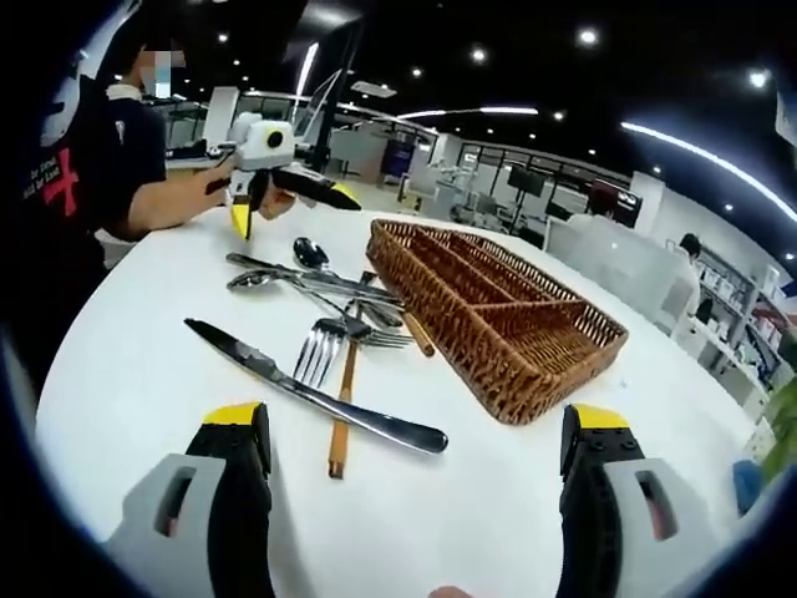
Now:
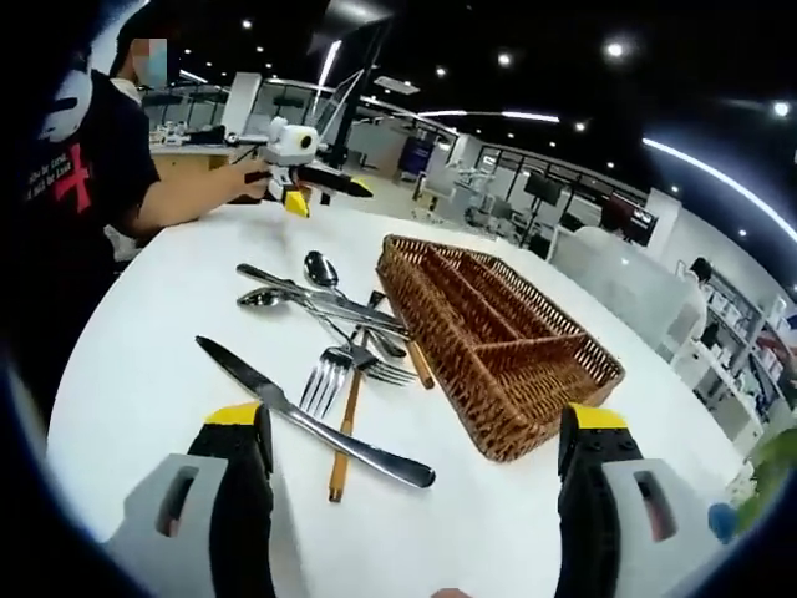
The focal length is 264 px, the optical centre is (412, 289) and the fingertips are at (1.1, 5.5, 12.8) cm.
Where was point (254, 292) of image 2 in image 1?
[243, 275]
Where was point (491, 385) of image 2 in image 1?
[495, 339]
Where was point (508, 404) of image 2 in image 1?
[516, 354]
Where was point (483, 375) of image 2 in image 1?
[485, 331]
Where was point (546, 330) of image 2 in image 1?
[543, 297]
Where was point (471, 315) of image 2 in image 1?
[465, 287]
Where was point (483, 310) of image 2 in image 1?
[477, 281]
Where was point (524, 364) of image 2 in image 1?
[525, 331]
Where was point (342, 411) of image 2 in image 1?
[339, 379]
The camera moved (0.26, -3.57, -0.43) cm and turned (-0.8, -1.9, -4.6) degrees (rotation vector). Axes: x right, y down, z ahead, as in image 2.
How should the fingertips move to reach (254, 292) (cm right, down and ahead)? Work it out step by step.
Same point in image 1: (243, 275)
Lens distortion: too large to triangulate
Depth by eye ≈ 25.0 cm
Right of the camera ≈ -17.2 cm
Down from the camera ≈ 0.3 cm
Offset = (right, down, depth) - fingertips = (-17.2, 0.3, 25.0) - (1.1, 5.5, 12.8) = (-18.3, -5.2, 12.2) cm
Between the fingers? no
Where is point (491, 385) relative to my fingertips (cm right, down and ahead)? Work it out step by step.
Same point in image 1: (495, 339)
Lens distortion: too large to triangulate
Depth by eye ≈ 18.6 cm
Right of the camera ≈ 6.0 cm
Down from the camera ≈ 7.4 cm
Offset = (right, down, depth) - fingertips = (6.0, 7.4, 18.6) - (1.1, 5.5, 12.8) = (4.9, 1.9, 5.8) cm
Between the fingers? no
